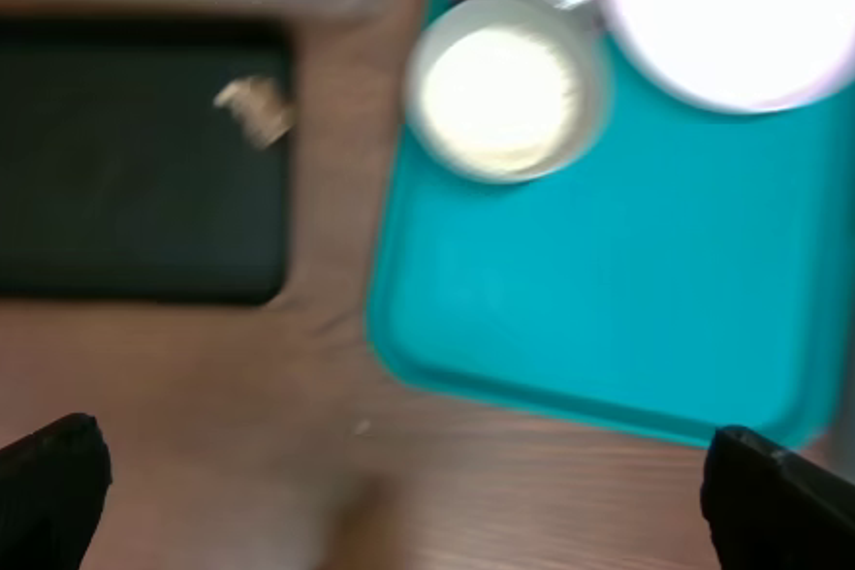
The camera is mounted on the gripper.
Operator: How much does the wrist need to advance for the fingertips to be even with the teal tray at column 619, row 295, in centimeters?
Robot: 28.4 centimeters
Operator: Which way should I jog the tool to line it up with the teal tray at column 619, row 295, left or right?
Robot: Right
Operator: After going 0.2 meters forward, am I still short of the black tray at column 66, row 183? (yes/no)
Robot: Yes
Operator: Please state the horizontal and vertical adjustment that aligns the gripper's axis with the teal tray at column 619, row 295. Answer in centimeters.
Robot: Right 14.1 centimeters; down 15.2 centimeters
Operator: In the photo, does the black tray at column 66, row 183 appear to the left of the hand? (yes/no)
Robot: Yes
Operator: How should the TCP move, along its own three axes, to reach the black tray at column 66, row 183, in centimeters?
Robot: Left 22.9 centimeters; down 8.7 centimeters; forward 32.0 centimeters
